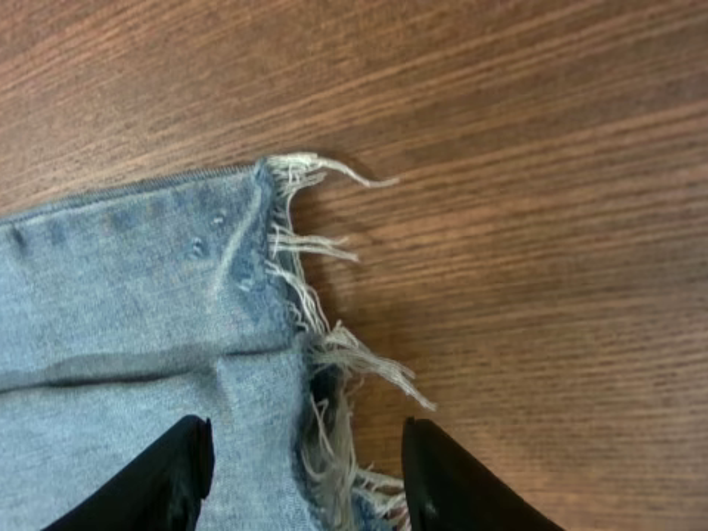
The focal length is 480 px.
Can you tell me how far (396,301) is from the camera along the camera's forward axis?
129 millimetres

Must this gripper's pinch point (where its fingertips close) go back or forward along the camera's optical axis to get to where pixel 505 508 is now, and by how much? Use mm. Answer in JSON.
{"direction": "back", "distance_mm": 33}

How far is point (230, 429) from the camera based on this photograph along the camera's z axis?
143mm

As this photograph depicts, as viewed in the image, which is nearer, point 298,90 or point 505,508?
point 505,508

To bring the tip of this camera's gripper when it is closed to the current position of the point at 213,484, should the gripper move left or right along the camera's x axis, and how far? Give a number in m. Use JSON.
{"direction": "left", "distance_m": 0.035}

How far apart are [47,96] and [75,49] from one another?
0.018 m

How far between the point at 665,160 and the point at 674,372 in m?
0.049

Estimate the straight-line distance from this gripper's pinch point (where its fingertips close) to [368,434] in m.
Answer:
0.048

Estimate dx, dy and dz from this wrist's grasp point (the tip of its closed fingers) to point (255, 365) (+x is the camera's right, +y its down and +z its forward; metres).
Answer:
(-0.019, -0.006, 0.042)

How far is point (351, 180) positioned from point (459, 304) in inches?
1.67

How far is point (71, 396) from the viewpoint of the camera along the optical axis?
15.9 cm

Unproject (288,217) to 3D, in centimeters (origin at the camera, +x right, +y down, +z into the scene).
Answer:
(-1.8, -1.3, 13.1)

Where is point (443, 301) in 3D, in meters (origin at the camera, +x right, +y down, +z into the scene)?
(0.023, 0.009, 0.127)

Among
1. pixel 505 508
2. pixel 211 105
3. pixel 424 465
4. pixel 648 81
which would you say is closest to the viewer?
pixel 505 508

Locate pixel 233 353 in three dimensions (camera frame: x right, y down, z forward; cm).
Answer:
(-3.6, 2.7, 14.2)

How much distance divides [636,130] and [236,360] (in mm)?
116

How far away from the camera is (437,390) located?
131 millimetres

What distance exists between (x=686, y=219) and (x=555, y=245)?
0.087 feet

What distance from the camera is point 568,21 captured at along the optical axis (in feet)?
0.359

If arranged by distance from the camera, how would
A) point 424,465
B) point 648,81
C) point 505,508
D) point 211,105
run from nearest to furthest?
point 505,508 < point 424,465 < point 648,81 < point 211,105

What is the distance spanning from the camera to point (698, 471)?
0.121 meters

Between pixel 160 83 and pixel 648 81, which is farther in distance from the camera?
pixel 160 83

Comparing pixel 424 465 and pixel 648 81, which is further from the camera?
pixel 648 81

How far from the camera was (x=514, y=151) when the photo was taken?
11.7 centimetres

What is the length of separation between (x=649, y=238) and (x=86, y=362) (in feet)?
0.554

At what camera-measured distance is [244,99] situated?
128 millimetres

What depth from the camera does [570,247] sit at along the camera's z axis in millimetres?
118
